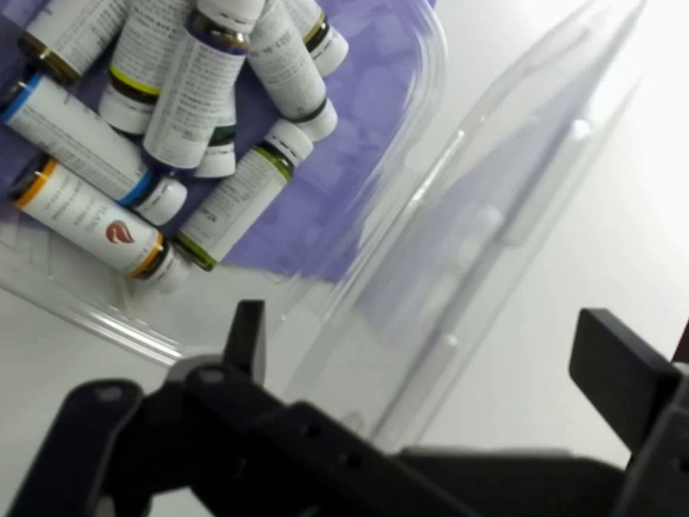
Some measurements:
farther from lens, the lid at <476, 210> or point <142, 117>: the lid at <476, 210>
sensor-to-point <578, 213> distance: 42.9 cm
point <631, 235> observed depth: 47.3 cm
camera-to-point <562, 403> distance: 49.6 cm
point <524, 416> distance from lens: 47.3 cm
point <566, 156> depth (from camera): 40.3 cm
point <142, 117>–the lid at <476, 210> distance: 22.3 cm
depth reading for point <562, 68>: 37.5 cm
